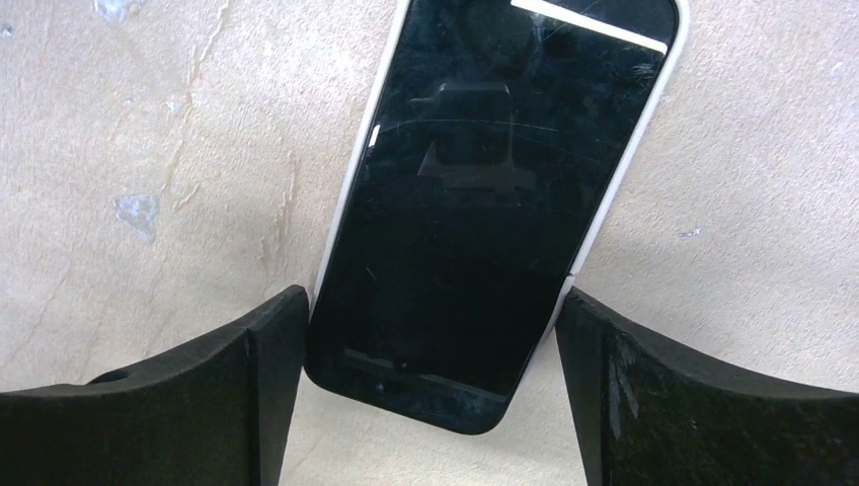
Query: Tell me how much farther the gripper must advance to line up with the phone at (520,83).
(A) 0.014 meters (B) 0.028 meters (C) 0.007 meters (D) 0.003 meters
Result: B
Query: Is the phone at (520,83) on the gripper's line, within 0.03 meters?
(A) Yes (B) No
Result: B
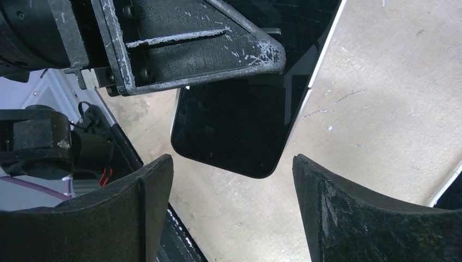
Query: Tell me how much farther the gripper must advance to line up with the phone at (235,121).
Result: 0.016 meters
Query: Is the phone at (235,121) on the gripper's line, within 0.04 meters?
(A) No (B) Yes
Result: B
